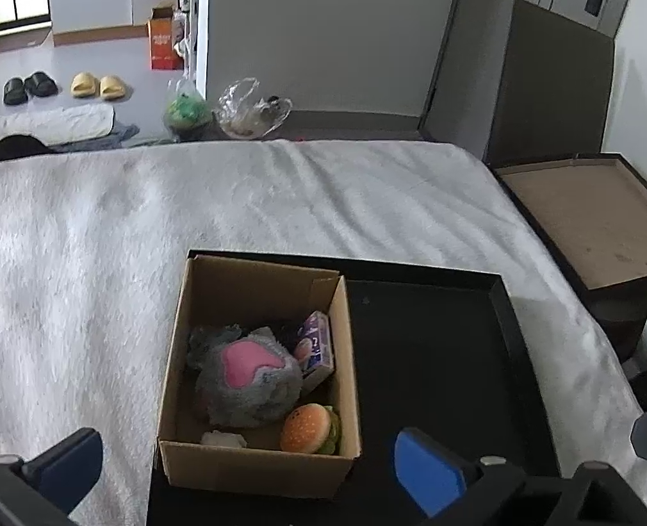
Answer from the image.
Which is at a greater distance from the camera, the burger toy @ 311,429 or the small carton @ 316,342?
The small carton is further away.

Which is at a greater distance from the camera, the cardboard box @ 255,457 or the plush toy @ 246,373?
The plush toy is further away.

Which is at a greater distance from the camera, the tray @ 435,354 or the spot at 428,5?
The spot at 428,5 is further away.

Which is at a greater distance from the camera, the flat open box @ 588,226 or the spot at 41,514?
The flat open box @ 588,226 is further away.

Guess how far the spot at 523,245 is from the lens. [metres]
Roughly 0.707 m from the viewpoint.

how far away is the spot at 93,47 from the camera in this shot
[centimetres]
Maybe 216.4 cm.

